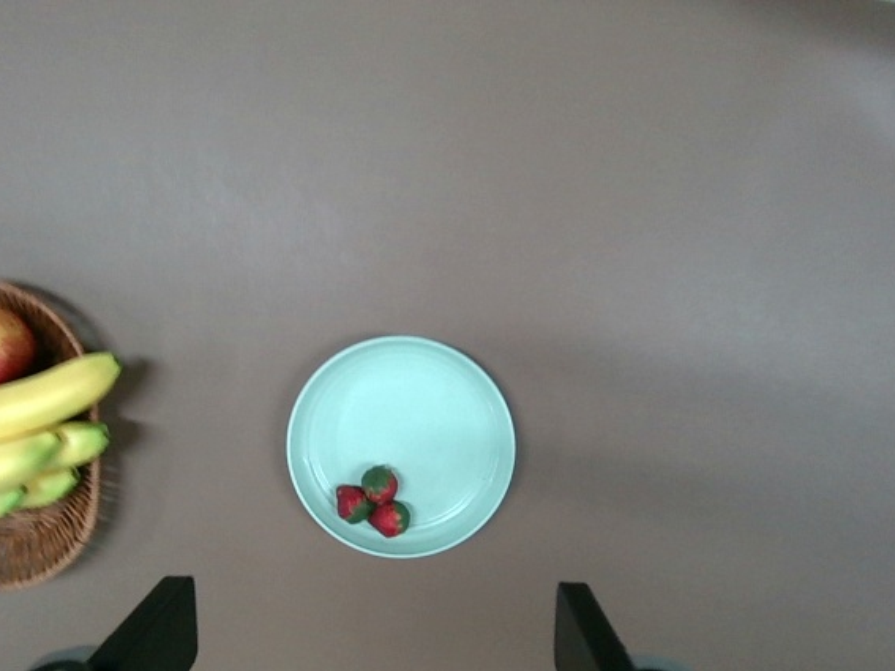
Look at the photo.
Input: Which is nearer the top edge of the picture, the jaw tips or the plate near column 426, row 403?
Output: The plate near column 426, row 403
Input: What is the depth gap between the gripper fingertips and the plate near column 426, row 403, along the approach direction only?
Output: 385 mm
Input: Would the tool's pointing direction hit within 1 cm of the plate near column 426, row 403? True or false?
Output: False
